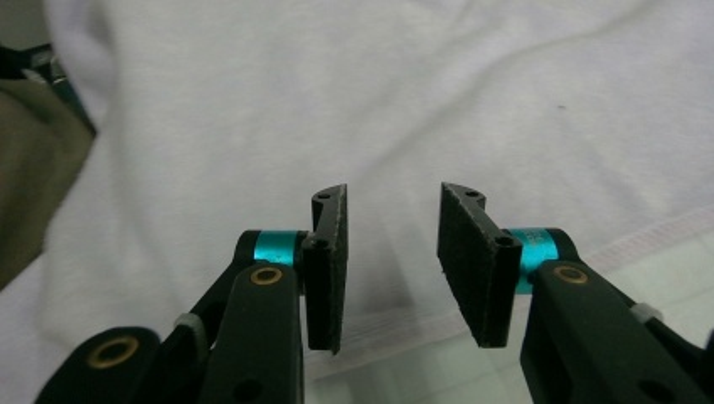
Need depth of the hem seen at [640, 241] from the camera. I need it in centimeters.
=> 12.3 centimeters
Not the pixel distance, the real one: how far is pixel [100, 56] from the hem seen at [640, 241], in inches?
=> 11.1 inches
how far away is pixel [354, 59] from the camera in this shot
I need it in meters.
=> 0.179 meters
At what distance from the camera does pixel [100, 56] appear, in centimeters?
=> 21.4 centimeters
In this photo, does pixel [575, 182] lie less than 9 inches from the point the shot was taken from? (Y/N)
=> Y
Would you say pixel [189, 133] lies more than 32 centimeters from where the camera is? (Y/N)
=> N
